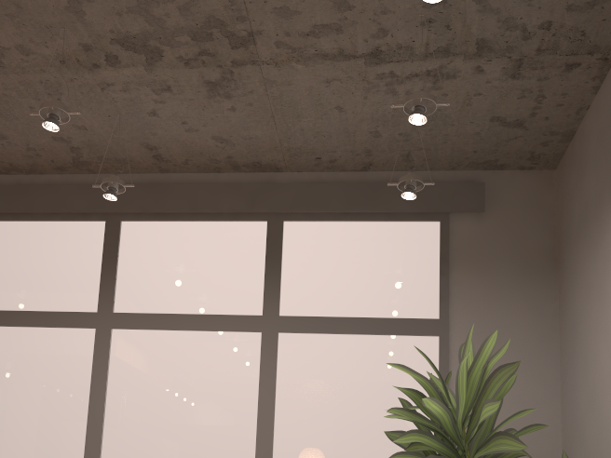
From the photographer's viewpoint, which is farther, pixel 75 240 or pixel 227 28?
pixel 75 240

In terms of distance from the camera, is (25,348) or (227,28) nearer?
(227,28)

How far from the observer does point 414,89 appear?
13.6ft

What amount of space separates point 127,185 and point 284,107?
0.91 meters

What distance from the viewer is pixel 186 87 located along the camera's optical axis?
13.6 feet

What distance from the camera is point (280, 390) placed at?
4.68 metres

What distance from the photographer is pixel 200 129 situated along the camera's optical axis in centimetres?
460

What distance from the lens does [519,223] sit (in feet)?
16.1

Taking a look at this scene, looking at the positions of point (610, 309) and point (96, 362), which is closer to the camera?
point (610, 309)

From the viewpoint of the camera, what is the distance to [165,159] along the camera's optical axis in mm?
4994

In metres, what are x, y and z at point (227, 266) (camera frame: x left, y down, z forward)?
(0.47, 0.23, 4.95)

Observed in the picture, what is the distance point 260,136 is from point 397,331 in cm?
135

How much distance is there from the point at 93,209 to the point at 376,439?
2229mm

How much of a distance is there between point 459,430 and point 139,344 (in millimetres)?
2415

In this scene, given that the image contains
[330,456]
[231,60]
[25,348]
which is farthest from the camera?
[25,348]

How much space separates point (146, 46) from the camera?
3.81m

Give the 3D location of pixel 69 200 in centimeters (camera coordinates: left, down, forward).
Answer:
(148, -18, 514)

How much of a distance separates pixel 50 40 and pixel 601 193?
2.61 metres

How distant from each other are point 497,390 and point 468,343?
0.66 feet

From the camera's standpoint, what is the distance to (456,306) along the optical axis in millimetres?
4769

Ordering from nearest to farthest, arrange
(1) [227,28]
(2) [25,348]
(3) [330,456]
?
(1) [227,28]
(3) [330,456]
(2) [25,348]

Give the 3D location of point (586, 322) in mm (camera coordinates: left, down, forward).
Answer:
(-1364, 461, 4098)

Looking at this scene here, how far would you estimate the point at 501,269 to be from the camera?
4823 millimetres
